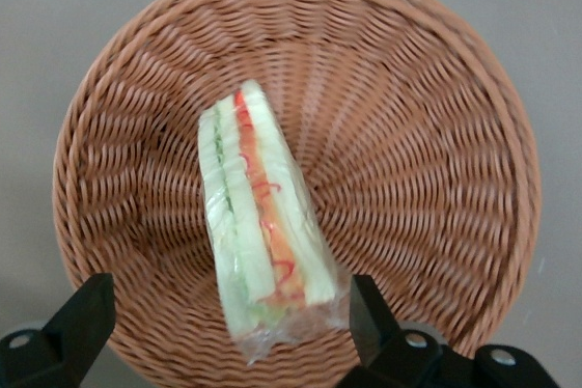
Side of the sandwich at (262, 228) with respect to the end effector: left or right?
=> right
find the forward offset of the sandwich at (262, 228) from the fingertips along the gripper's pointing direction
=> approximately 36 mm
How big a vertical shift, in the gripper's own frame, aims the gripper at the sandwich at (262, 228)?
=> 9 mm up
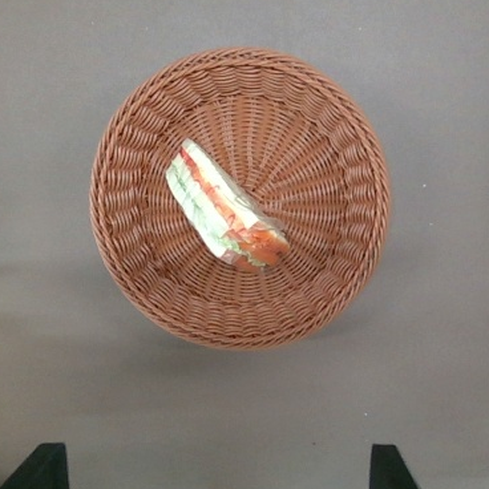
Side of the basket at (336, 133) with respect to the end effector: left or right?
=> right
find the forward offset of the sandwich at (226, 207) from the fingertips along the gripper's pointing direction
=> approximately 312 mm
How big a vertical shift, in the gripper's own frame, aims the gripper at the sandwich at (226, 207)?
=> 72 mm up
